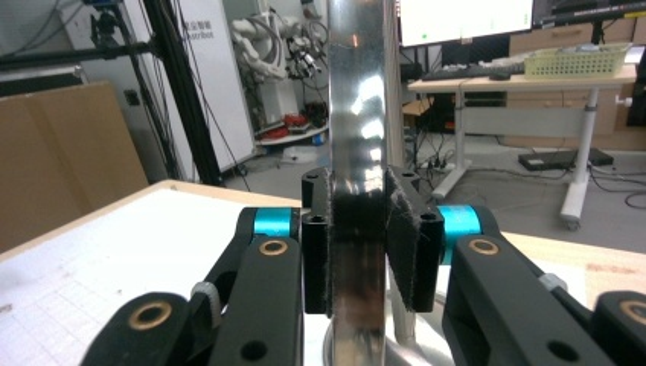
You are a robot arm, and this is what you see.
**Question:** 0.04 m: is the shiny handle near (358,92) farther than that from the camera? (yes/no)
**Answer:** Yes

